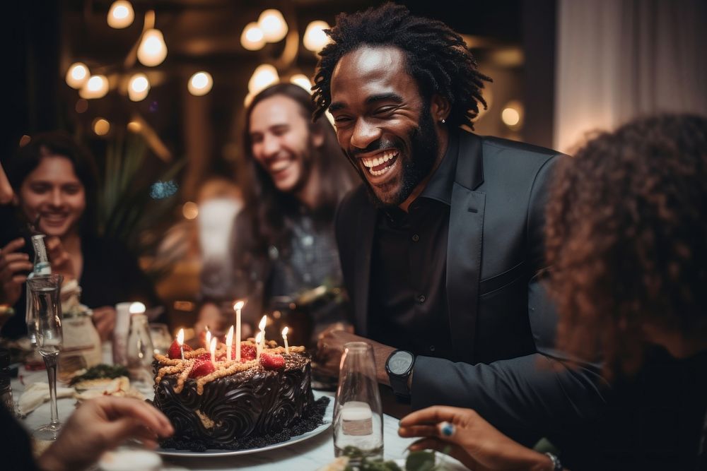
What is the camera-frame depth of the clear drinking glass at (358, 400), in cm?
157.0
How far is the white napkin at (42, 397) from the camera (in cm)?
212.9
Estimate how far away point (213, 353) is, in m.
1.870
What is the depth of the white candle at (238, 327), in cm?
190.2
